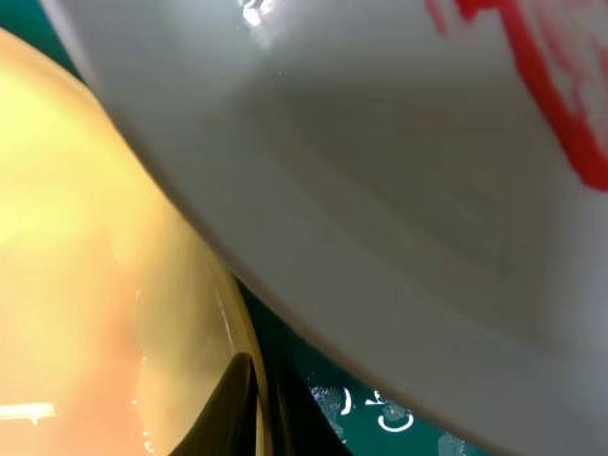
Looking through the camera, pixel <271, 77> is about 3.6 in away.
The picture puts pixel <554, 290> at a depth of 3.8 in.
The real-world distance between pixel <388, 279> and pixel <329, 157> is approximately 1.2 in.
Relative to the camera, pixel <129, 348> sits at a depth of 4.2 in.
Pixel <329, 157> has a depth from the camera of 3.7 in.
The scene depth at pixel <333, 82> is 3.5 in.
